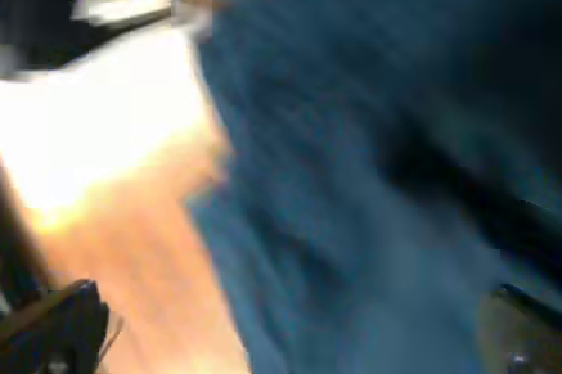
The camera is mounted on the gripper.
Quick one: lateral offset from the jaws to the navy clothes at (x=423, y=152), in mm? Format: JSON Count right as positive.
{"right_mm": 61}
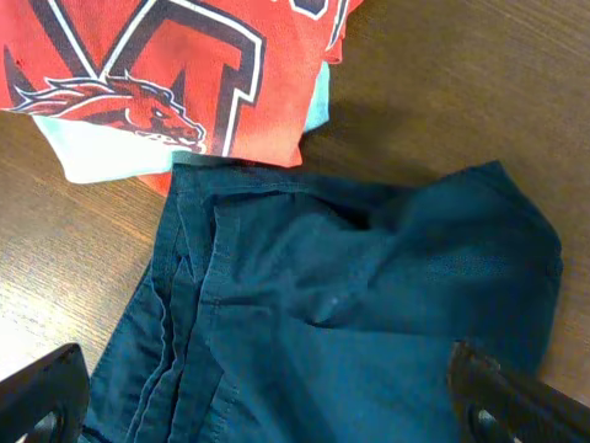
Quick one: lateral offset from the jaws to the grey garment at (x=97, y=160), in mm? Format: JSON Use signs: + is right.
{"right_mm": -101}
